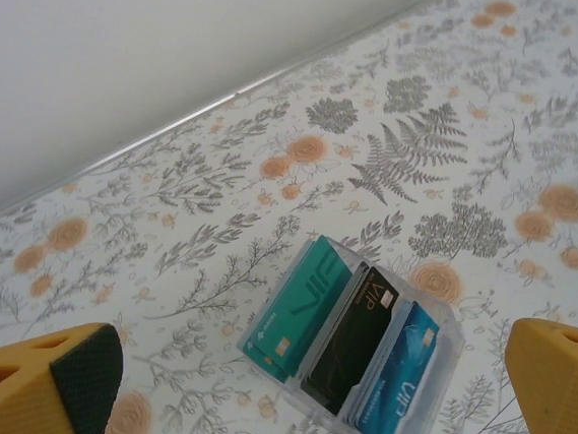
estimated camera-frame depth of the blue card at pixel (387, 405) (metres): 0.247
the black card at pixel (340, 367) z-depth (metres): 0.256
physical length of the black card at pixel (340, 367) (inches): 3.6
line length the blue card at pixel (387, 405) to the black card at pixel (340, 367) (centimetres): 3.6
